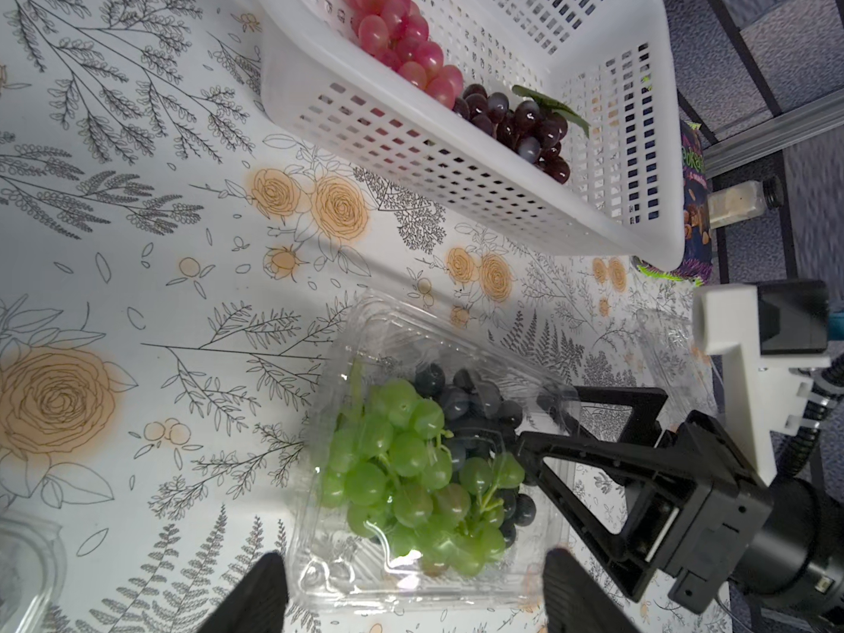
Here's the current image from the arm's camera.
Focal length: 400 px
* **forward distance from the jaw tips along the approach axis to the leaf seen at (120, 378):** 9 cm
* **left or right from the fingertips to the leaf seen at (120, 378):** left
